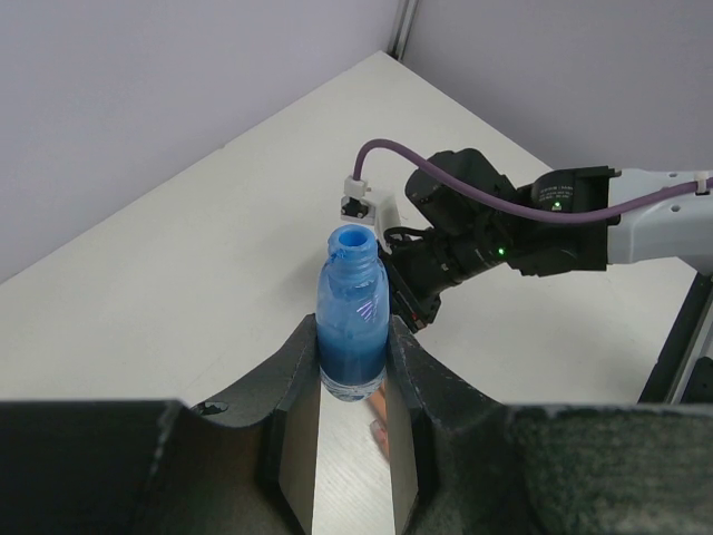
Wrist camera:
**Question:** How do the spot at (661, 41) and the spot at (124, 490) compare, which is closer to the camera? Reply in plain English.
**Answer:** In the depth comparison of the spot at (661, 41) and the spot at (124, 490), the closer one is the spot at (124, 490).

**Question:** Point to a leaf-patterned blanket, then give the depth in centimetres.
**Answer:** I don't see any leaf-patterned blanket in this image.

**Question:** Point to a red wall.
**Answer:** I don't see the red wall anywhere in the frame.

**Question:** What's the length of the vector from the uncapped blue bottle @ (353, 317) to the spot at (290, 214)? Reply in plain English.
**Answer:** distance from the uncapped blue bottle @ (353, 317) to the spot at (290, 214) is roughly 54.6cm

